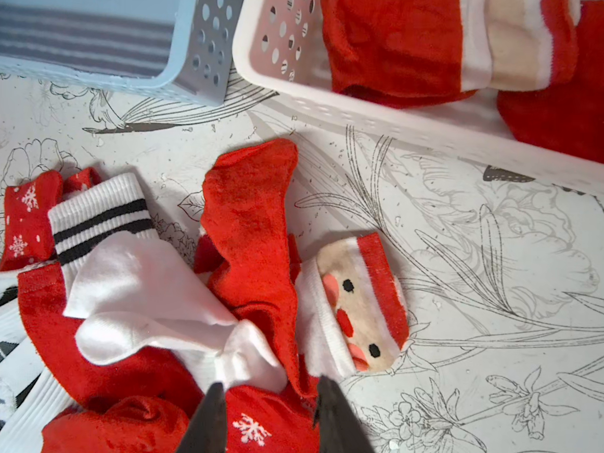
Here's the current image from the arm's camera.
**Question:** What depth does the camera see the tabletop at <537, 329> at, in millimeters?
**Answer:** 227 mm

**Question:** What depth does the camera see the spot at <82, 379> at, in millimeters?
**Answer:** 232 mm

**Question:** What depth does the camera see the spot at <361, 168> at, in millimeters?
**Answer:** 244 mm

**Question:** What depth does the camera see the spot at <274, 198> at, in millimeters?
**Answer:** 209 mm

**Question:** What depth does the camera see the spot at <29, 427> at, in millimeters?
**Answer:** 270 mm

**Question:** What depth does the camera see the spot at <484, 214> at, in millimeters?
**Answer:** 229 mm

